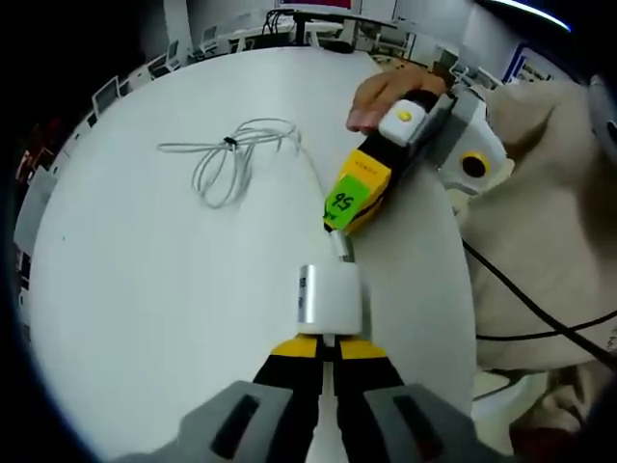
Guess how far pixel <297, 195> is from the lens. 0.174 meters
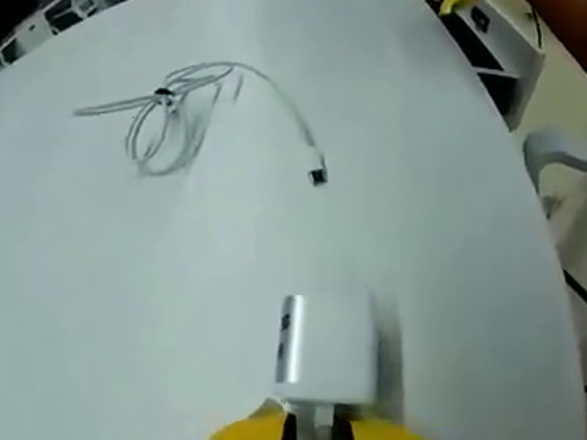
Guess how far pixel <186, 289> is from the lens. 0.164 meters
